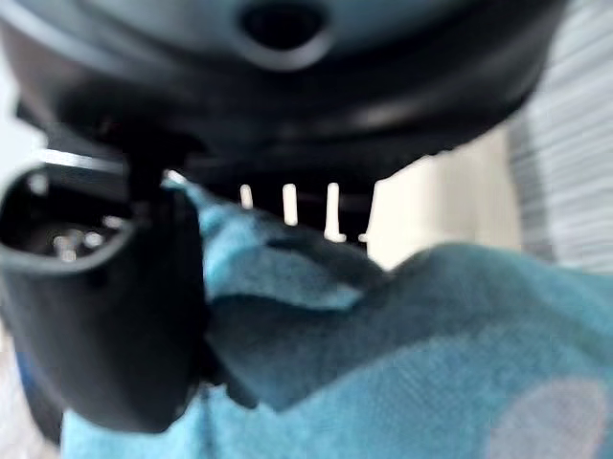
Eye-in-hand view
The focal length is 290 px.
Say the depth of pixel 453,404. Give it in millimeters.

73 mm

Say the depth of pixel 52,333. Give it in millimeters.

57 mm

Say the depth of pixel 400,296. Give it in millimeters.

83 mm

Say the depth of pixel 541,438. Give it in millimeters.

67 mm

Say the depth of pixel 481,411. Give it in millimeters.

71 mm

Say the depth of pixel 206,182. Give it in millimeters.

93 mm

